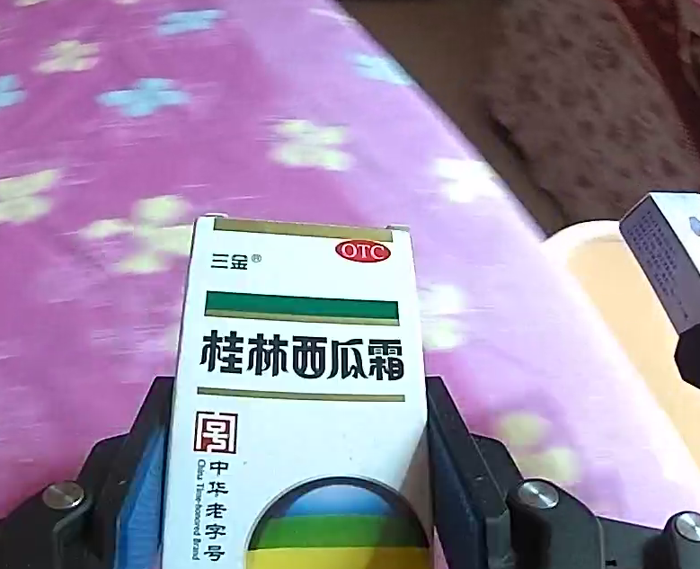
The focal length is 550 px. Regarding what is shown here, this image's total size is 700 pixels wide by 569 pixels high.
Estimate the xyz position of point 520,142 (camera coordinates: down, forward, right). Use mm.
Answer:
(-258, 971, 322)

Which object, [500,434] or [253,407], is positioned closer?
[253,407]

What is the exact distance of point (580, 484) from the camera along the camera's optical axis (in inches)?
7.46

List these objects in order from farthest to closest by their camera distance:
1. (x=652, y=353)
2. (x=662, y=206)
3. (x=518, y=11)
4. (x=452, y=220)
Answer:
1. (x=518, y=11)
2. (x=652, y=353)
3. (x=452, y=220)
4. (x=662, y=206)

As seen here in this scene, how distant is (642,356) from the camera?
1.568ft

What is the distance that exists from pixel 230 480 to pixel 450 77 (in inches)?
46.25

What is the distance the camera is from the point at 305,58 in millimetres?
316

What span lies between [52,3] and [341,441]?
0.386 meters

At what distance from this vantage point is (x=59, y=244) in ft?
0.681

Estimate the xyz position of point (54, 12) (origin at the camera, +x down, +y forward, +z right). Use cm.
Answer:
(-19.2, 31.5, -20.6)

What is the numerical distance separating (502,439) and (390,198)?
12.2 centimetres

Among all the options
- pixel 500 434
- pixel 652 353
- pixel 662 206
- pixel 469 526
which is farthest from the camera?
pixel 652 353

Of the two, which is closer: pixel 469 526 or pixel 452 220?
pixel 469 526

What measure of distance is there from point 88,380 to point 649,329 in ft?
1.526

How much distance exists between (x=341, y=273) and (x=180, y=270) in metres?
0.115

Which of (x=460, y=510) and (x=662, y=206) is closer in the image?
(x=460, y=510)

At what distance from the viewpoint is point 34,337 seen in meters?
0.182

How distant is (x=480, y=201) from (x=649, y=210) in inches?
4.59

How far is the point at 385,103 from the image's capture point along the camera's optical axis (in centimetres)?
30.2

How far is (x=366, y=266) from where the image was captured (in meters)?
0.120

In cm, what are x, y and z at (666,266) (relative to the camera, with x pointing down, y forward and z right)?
(-0.4, 15.3, 10.0)

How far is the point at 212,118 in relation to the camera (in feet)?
0.883

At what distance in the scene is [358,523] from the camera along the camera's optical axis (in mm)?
93
